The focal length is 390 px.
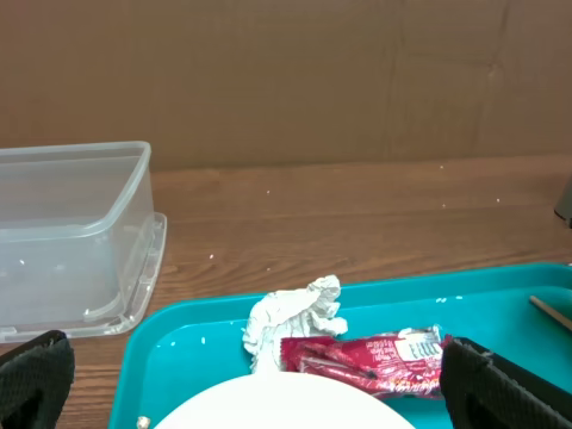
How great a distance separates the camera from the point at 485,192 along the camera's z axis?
1.767ft

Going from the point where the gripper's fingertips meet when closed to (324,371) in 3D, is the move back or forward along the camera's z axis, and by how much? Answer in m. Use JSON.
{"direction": "forward", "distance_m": 0.159}

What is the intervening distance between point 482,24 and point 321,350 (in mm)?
510

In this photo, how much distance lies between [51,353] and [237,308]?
24.7 centimetres

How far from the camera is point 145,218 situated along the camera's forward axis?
0.384 meters

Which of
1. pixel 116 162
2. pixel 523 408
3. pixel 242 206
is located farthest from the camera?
pixel 242 206

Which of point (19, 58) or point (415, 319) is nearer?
point (415, 319)

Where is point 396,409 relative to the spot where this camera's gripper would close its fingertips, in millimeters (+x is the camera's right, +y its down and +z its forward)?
(80, 95, 165)

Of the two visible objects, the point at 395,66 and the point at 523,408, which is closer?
the point at 523,408

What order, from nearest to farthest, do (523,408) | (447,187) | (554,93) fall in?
(523,408)
(447,187)
(554,93)

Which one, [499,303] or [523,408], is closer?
[523,408]

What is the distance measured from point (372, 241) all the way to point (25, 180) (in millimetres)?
394

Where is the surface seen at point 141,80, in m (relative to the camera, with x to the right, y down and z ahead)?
(-0.207, -0.192, 0.539)

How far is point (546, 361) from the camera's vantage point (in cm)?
29.6

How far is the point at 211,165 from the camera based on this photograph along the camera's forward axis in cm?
61.3

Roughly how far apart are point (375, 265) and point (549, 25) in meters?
0.438

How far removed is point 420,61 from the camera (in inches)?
22.04

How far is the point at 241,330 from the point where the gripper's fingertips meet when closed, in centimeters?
23.1

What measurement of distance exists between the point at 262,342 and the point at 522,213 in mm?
380

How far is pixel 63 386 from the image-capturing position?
0.289 ft

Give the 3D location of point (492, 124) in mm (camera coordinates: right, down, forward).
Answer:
(317, -138, 617)

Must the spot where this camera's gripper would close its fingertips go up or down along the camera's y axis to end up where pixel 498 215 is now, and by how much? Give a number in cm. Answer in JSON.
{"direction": "up", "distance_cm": 3.3}

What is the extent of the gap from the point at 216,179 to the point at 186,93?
0.131 metres

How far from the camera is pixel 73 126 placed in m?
0.563

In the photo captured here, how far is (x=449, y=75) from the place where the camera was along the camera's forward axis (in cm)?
57.3

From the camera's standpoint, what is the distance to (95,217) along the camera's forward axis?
447 millimetres

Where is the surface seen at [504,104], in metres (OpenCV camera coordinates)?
(0.327, -0.165, 0.602)
